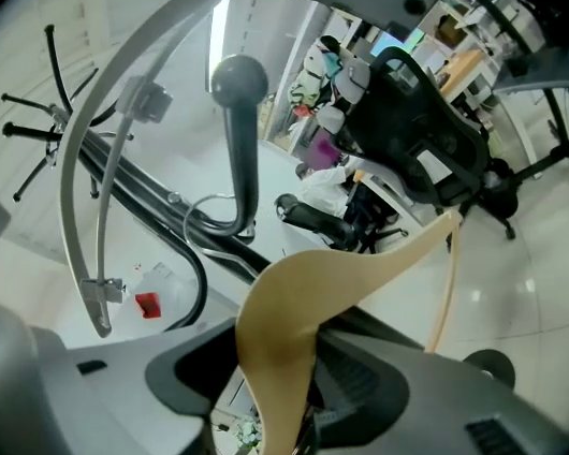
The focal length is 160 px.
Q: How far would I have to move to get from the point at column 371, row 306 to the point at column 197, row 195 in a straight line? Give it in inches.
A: roughly 74.4 in
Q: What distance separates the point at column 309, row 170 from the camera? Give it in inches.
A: It's roughly 64.3 in from the lens.
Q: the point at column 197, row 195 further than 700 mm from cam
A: yes
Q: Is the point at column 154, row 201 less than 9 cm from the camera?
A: no
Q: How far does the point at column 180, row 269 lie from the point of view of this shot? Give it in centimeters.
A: The point at column 180, row 269 sits about 118.0 cm away.
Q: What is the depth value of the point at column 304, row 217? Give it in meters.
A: 1.354 m, roughly.
